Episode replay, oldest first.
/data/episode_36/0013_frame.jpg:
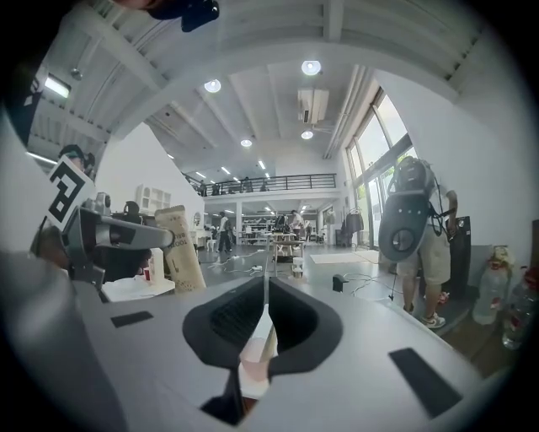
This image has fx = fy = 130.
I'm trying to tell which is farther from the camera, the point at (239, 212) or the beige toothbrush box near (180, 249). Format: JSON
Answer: {"estimate": "point at (239, 212)"}
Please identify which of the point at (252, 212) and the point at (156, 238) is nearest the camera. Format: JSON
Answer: {"estimate": "point at (156, 238)"}
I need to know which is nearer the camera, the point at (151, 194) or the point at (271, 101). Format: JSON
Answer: {"estimate": "point at (151, 194)"}
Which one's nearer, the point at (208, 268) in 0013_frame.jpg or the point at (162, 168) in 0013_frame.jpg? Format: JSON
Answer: {"estimate": "point at (208, 268) in 0013_frame.jpg"}
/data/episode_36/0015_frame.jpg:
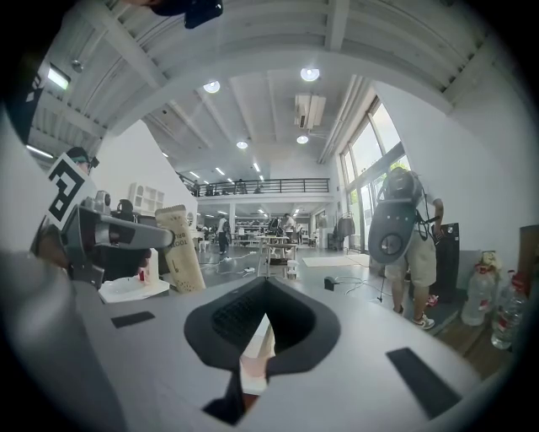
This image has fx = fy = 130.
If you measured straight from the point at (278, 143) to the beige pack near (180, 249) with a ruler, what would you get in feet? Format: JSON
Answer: {"estimate_ft": 22.2}
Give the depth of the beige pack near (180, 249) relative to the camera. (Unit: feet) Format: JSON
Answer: {"estimate_ft": 0.5}
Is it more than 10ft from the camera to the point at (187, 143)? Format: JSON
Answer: {"estimate": true}
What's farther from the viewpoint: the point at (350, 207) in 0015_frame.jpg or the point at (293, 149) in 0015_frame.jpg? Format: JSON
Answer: {"estimate": "point at (293, 149) in 0015_frame.jpg"}
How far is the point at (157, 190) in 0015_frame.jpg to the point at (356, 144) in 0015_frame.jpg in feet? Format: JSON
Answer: {"estimate_ft": 20.8}
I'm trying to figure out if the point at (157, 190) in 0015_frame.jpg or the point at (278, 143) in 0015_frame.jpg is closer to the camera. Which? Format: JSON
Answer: {"estimate": "point at (157, 190) in 0015_frame.jpg"}
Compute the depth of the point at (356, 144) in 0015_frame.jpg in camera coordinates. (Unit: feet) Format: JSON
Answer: {"estimate_ft": 11.5}
